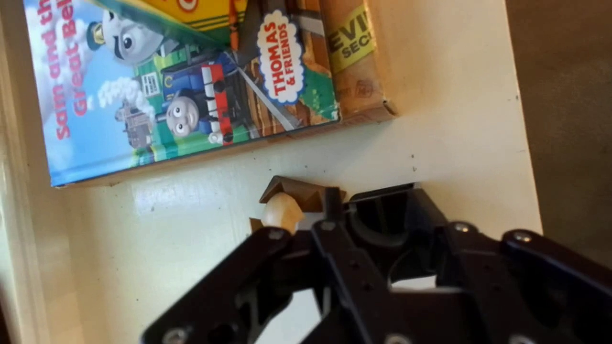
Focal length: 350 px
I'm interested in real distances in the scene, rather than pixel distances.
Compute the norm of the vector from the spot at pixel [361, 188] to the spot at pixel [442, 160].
Around 6.0 cm
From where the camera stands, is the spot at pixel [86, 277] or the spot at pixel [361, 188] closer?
The spot at pixel [361, 188]
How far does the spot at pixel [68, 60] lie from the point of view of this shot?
Around 28.4 cm
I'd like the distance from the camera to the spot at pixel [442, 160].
Around 24.4 cm
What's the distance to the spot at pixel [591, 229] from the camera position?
Around 109.6 cm
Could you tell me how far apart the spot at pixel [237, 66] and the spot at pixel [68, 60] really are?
Around 15.9 cm
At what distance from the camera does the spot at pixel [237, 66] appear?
Around 22.9 cm
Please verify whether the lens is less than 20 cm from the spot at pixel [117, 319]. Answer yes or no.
No
